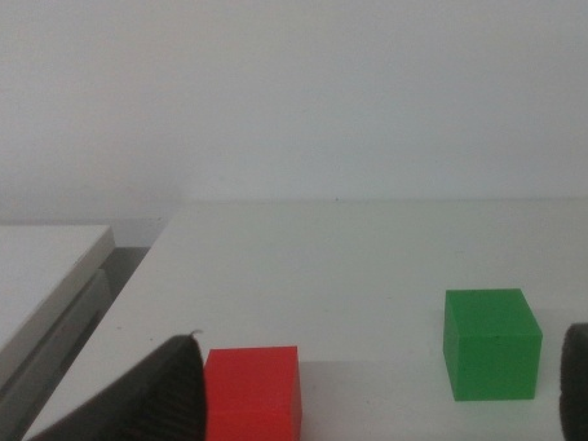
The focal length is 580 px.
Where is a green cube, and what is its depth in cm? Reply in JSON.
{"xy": [490, 326], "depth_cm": 36.4}
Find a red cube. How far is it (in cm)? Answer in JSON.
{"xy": [252, 375], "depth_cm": 32.4}
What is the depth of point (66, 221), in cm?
66.3
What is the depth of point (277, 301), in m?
0.480
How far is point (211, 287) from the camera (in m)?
0.499
